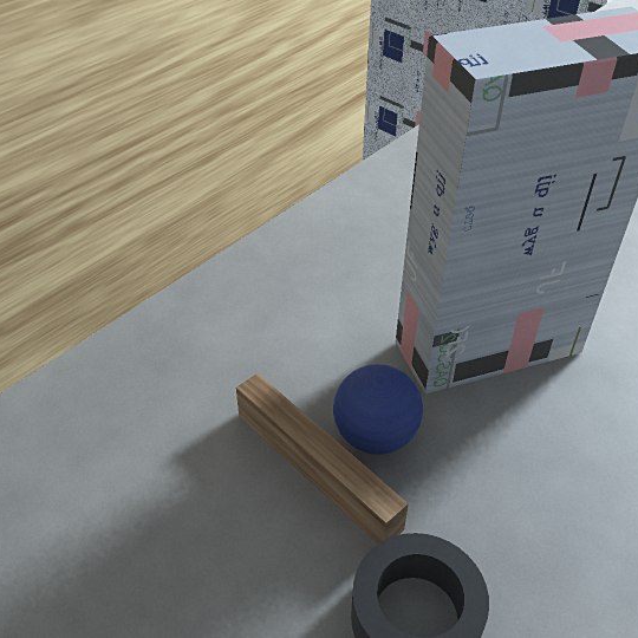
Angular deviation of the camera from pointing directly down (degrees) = 45
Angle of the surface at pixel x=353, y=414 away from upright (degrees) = 33
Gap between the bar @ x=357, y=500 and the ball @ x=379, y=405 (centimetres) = 0.6
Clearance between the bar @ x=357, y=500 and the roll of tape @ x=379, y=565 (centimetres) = 0.6
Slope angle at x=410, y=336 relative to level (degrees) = 90
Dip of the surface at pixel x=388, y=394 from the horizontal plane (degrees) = 22
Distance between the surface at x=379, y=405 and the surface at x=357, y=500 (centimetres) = 4.0
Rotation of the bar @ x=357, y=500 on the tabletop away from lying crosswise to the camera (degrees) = 47
